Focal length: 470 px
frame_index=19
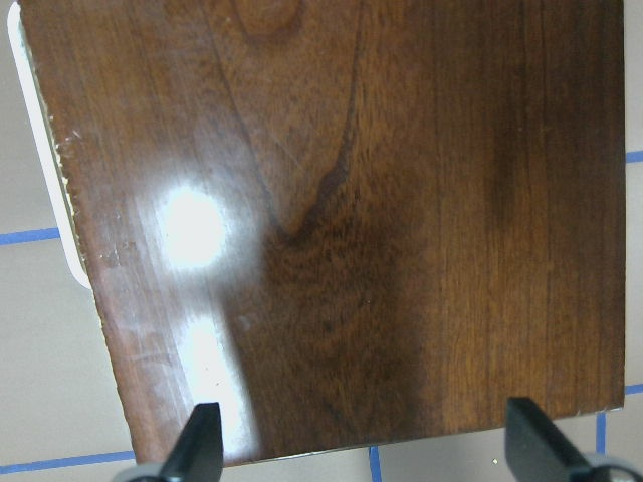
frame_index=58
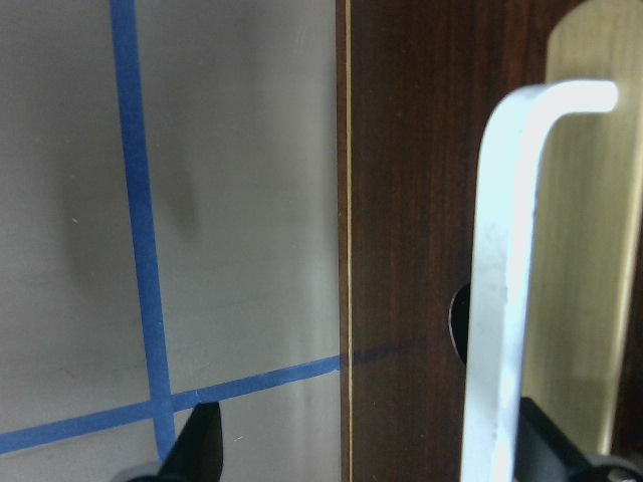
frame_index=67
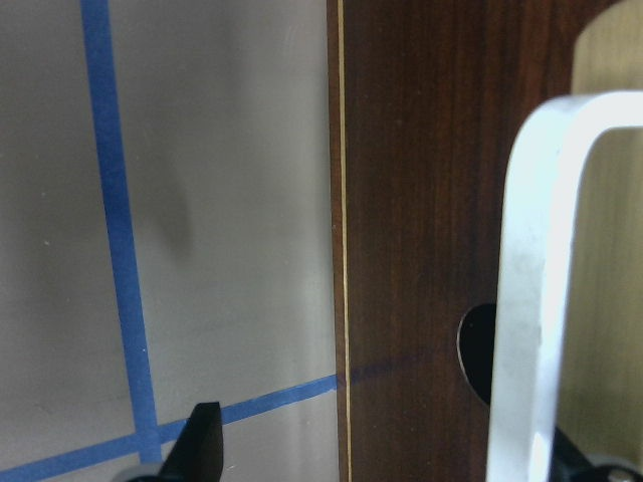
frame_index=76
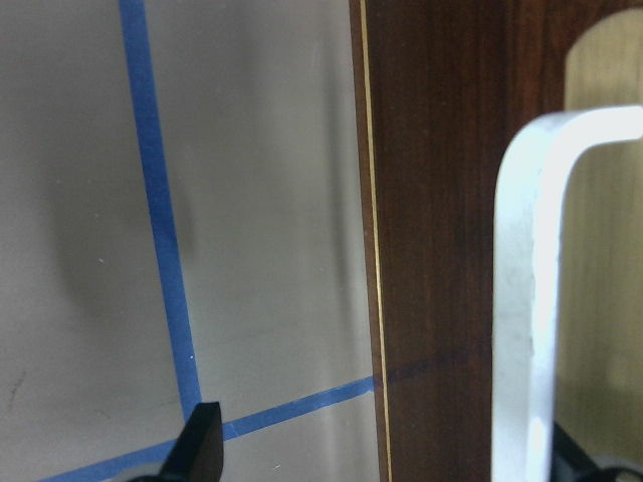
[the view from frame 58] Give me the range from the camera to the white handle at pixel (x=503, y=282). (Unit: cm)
11.2 cm
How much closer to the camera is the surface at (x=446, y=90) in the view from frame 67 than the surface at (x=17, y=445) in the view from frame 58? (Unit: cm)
5.3 cm
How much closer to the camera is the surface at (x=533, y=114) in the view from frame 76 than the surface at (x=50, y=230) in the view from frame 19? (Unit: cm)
28.8 cm
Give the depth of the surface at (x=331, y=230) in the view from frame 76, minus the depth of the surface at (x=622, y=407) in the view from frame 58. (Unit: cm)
13.1 cm
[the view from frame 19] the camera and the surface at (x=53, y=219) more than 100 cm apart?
no
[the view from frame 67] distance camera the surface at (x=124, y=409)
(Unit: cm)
21.6 cm
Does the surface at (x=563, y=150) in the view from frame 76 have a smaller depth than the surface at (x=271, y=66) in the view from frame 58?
yes
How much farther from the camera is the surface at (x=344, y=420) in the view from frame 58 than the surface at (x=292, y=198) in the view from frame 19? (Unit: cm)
6.9 cm
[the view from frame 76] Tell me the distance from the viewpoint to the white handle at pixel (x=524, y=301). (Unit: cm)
12.1 cm
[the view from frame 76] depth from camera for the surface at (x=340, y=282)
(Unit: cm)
25.8 cm
